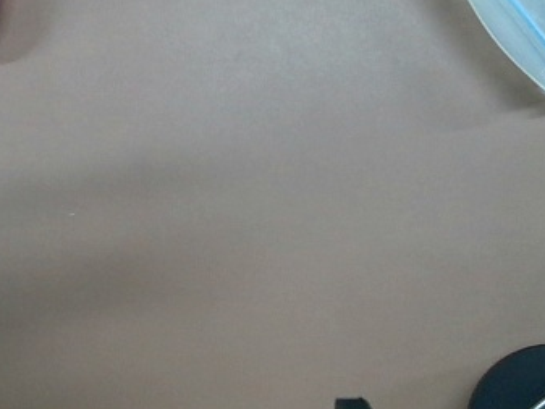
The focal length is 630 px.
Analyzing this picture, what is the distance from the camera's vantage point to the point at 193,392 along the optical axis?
61.7cm

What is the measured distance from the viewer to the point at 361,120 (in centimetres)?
58.5

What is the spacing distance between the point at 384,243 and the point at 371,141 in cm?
9.8

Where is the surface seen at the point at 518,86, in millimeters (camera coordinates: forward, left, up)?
(595, -222, 108)

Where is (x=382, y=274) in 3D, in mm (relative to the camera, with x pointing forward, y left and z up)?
(615, -102, -65)

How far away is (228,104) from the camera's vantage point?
56.8 cm

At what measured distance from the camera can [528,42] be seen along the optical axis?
531mm

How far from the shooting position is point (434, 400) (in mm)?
646

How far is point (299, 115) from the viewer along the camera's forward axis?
578mm

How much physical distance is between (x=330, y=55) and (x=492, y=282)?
266 millimetres

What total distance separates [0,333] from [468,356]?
456 mm

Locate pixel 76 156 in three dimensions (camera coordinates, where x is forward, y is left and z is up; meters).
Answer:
(0.562, 0.181, 0.045)

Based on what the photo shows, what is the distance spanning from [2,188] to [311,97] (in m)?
0.299

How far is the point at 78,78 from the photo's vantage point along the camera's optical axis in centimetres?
54.9

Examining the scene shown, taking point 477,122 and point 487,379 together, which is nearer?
point 477,122

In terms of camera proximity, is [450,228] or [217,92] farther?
[450,228]

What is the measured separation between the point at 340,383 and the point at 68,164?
1.109ft

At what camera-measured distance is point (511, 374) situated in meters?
0.617

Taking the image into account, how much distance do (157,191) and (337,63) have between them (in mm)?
201

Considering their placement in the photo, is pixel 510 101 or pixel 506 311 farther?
pixel 506 311

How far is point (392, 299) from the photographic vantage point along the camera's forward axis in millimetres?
621
